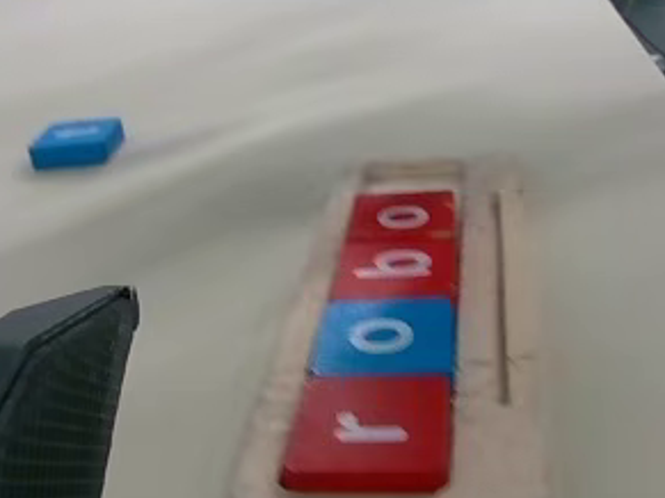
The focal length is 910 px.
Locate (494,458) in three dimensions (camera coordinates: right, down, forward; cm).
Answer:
(3.1, 4.0, 17.1)

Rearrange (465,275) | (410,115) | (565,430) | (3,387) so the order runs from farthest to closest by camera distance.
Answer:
(410,115) > (465,275) > (565,430) > (3,387)

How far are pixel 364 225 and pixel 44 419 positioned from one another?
187 mm

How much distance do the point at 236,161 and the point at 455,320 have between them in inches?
5.97

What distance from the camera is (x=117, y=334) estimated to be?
3.89 inches

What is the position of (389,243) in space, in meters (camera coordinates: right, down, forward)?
(0.016, -0.001, 0.246)

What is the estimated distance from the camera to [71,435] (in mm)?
82

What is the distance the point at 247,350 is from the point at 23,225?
0.415 feet

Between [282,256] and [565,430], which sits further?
[282,256]

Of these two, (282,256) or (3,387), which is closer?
(3,387)

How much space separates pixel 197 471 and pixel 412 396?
4.7 centimetres

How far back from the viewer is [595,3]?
1.609ft

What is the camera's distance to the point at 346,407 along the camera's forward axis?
0.603ft

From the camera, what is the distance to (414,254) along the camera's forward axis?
23.9cm

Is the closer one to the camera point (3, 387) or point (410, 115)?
point (3, 387)

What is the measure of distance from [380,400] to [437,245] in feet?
0.223

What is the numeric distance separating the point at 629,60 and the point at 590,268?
0.635ft

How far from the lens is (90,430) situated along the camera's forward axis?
8.8 centimetres

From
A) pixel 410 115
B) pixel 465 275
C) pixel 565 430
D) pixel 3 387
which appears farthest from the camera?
pixel 410 115

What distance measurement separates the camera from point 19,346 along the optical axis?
7.7 centimetres

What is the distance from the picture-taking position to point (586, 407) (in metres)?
0.188

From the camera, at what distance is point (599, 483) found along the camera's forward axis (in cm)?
16.8

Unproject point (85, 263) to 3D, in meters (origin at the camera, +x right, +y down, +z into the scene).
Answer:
(-0.075, 0.005, 0.276)
